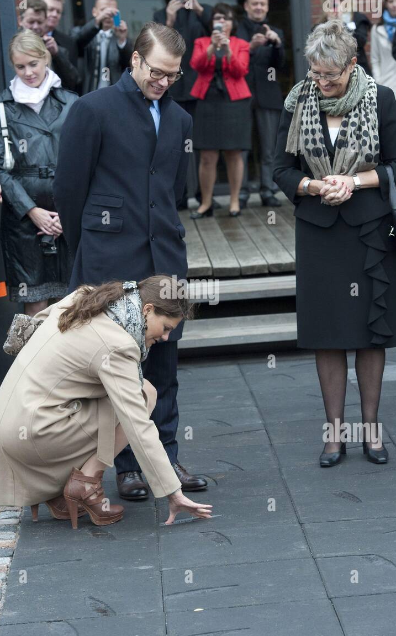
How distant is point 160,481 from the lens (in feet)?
12.4

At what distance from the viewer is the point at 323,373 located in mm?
4783

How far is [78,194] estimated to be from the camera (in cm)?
427

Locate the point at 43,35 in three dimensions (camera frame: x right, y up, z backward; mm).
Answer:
(-1077, 1978, -7226)

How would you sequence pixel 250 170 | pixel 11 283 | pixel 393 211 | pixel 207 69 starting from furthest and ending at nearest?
pixel 250 170 > pixel 207 69 > pixel 11 283 > pixel 393 211

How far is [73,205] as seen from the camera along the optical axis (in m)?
4.30

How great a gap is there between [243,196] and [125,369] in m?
5.71

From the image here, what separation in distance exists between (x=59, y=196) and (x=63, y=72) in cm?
315

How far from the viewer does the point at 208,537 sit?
13.1 ft

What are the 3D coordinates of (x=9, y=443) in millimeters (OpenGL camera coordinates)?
(-734, -486, -4023)

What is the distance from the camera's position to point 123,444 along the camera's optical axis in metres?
4.17

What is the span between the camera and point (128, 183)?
168 inches

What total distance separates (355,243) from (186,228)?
13.1 feet

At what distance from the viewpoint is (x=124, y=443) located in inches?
164

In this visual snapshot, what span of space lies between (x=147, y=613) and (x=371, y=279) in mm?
1942

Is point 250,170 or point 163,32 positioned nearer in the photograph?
point 163,32

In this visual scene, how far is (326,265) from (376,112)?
71cm

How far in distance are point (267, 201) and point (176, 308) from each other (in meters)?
5.59

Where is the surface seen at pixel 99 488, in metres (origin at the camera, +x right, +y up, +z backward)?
(-0.39, -0.68, -4.14)

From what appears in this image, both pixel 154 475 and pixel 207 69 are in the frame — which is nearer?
pixel 154 475

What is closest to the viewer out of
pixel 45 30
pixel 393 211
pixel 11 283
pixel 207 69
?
pixel 393 211

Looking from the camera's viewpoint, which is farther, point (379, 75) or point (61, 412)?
point (379, 75)

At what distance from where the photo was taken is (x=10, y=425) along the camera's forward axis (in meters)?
4.01
